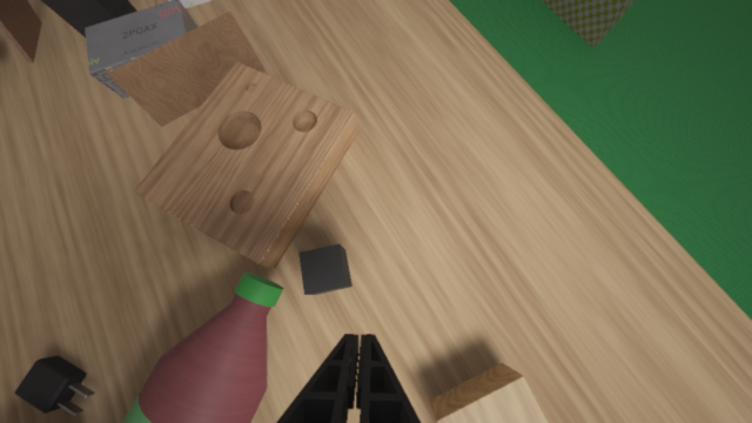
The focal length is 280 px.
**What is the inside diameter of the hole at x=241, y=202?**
roughly 0.02 m

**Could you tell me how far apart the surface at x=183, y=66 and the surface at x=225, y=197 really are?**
roughly 0.14 m

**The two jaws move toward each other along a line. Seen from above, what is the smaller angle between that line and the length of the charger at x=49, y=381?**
roughly 23°

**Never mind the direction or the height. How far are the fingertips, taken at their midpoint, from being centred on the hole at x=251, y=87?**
roughly 0.23 m

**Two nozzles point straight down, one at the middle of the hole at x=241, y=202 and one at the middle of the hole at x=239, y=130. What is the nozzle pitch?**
roughly 0.07 m

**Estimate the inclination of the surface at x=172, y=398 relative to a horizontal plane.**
roughly 2°

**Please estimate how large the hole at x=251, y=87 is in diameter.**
roughly 0.01 m

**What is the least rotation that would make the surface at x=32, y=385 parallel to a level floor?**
roughly 0°

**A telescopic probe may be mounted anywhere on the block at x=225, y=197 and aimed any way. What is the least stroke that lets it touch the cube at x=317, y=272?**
roughly 0.02 m

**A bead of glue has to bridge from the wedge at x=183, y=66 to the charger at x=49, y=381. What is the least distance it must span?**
roughly 0.21 m

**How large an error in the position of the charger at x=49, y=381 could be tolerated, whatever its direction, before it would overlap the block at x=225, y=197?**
roughly 0.14 m

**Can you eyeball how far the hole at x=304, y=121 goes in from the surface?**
roughly 0.02 m

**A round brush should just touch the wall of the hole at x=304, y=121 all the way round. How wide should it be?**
roughly 0.02 m

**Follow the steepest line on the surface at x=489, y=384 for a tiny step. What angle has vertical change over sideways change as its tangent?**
roughly 90°

